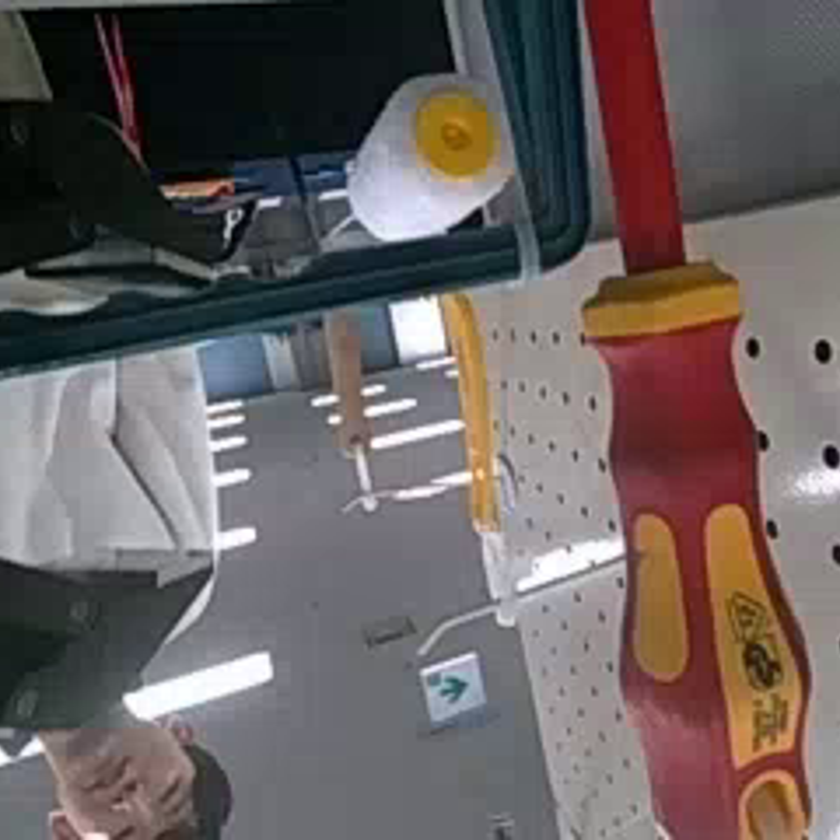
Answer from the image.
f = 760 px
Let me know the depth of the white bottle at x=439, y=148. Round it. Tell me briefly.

About 0.23 m from the camera.

